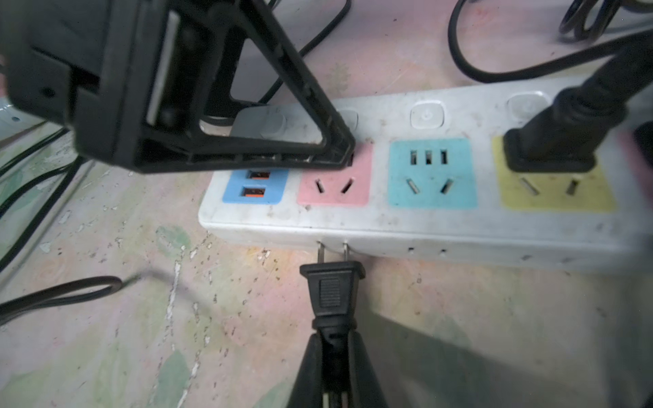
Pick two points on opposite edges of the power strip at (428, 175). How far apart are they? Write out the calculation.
Physical span ≈ 7.7 cm
Opposite edges: (424, 259), (433, 90)
Span in pixels = √((433 − 424)² + (259 − 90)²) = 169 px
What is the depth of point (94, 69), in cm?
6.2
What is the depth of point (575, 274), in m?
0.10
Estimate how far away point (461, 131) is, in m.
0.10
